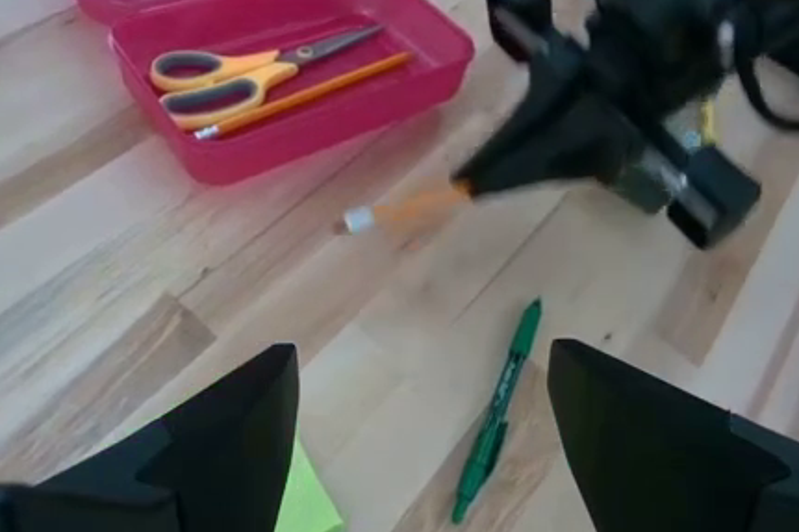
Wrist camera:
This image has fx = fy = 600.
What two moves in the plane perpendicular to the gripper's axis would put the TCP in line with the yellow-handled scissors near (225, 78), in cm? 10.8 to the left, 3.5 up
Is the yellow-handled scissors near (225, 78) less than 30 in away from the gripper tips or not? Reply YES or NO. YES
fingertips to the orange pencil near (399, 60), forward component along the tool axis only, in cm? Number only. 38.7
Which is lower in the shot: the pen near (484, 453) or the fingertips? the pen near (484, 453)
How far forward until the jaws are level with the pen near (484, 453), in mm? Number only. 169
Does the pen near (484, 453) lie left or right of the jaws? right
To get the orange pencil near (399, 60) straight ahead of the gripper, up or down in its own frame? up
